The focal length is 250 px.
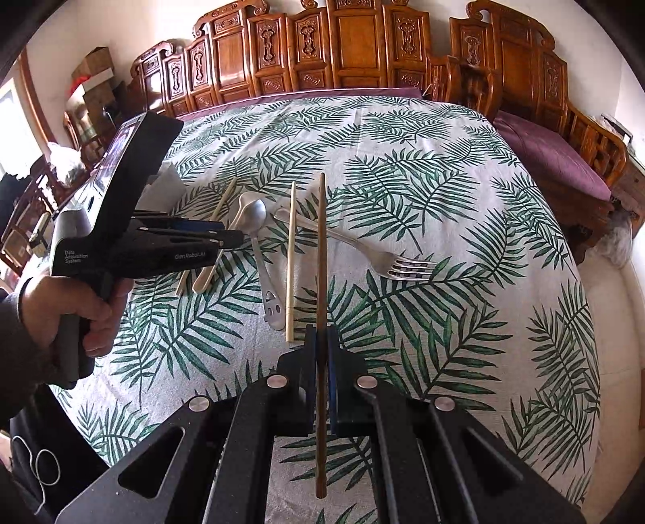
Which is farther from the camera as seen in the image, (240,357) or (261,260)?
(261,260)

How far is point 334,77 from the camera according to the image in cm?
93.9

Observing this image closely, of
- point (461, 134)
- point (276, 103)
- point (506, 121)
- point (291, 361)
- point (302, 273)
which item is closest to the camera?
point (291, 361)

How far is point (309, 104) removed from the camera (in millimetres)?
505

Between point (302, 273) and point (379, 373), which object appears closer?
point (379, 373)

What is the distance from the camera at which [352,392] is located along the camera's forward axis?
0.078 m

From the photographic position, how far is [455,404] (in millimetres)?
64

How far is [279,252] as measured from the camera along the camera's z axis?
23.3 cm

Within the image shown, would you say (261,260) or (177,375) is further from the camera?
(261,260)

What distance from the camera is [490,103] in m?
0.450

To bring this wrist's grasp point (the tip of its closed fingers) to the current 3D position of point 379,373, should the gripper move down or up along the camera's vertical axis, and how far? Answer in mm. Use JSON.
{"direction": "down", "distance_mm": 33}

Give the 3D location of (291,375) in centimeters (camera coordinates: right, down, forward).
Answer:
(-1.1, 3.8, 8.6)

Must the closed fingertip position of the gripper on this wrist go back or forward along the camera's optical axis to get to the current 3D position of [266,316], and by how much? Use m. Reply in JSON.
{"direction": "forward", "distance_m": 0.066}

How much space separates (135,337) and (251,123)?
19.41 inches

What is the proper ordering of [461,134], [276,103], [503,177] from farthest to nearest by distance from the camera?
[276,103] > [461,134] > [503,177]

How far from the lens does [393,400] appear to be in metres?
0.070

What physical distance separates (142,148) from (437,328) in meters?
0.234

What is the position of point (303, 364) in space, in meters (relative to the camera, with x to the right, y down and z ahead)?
(-0.007, 0.036, 0.092)

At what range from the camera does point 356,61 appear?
85.0cm

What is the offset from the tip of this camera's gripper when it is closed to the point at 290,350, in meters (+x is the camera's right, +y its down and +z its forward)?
(-0.023, 0.021, 0.047)

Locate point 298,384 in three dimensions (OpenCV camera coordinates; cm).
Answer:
(-0.8, 4.0, 8.1)

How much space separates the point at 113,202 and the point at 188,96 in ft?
5.425

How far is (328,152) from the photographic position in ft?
1.103

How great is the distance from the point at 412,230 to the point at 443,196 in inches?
3.00

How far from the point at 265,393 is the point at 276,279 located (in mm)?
147

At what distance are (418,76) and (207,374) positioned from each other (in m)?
1.307

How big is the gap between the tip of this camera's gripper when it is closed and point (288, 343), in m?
0.059
